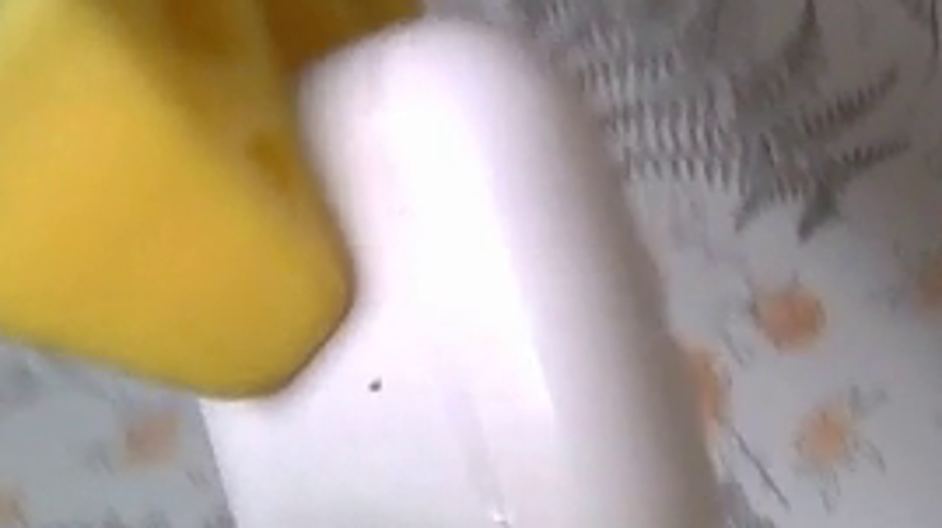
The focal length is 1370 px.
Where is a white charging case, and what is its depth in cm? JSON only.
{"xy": [478, 512], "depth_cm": 11.1}
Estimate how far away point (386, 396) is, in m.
0.113
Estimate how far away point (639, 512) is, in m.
0.110
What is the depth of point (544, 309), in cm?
11.1
